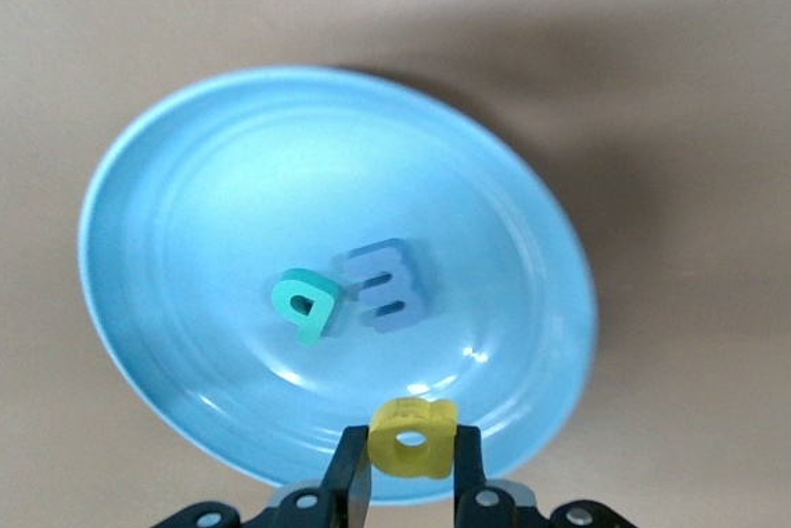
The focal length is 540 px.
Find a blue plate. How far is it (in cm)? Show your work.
Pixel: (265, 179)
Edges: (81, 283), (585, 264)
Apparent span = √((585 − 81)² + (283 − 264)²) = 504 px
Actual span ≈ 18.8 cm
Depth = focal length × actual span ÷ apparent span = 540 × 18.8 ÷ 504 = 20.1 cm
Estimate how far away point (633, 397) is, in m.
0.237
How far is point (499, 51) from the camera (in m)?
0.176
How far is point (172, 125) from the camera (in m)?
0.178
